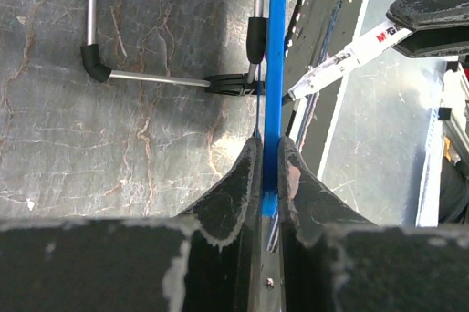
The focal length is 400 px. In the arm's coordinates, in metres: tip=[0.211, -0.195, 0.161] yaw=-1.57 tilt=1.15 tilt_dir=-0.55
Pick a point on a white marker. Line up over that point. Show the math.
White marker: pixel (372, 44)
Where the gripper would land: (86, 130)
Gap right in the picture ≈ 0.027 m
Gap up in the picture ≈ 0.039 m
Picture right, in the arm's axes = (cos(yaw), sin(yaw)) = (cos(-1.57), sin(-1.57)) = (0.001, -1.000)
Picture up, in the arm's axes = (-sin(yaw), cos(yaw)) = (1.000, 0.001)
Move = gap right × picture right + gap up × picture up = 0.027 × (0.001, -1.000) + 0.039 × (1.000, 0.001) = (0.039, -0.027) m
Goal = tip + move = (0.211, -0.195) + (0.039, -0.027) = (0.250, -0.222) m
Distance to move = √(0.039² + (-0.027)²) = 0.047 m
Lined up before moving (within 0.02 m)? 0.047 ≥ 0.02, so no
